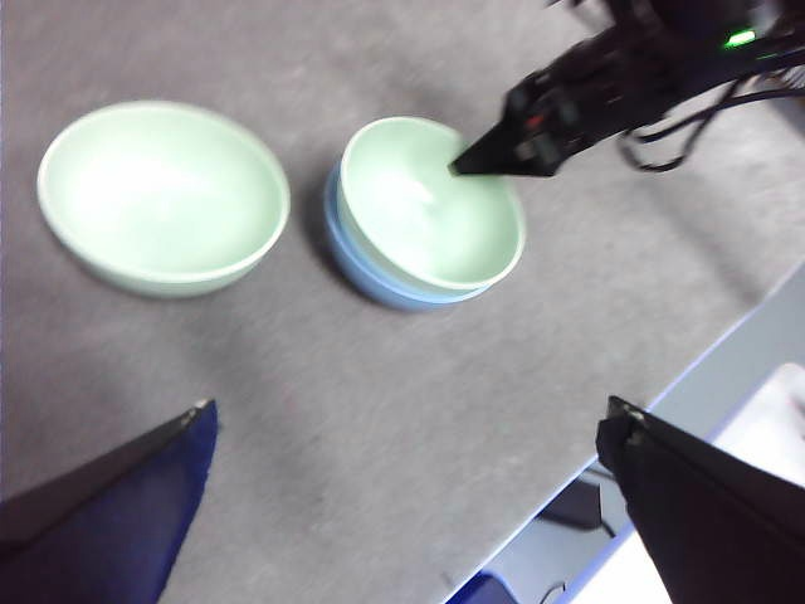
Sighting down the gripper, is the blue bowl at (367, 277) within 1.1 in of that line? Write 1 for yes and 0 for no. 0
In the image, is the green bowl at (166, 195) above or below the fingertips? The green bowl at (166, 195) appears above the fingertips in the image.
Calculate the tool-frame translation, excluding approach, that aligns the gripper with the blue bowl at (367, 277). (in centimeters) Move 3.0 cm to the left and 4.8 cm down.
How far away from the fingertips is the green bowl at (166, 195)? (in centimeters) I estimate 33.0 cm.
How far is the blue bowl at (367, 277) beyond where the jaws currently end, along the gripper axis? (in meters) 0.254 m or so.
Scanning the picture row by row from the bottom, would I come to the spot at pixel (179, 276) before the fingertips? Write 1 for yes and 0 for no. 0.
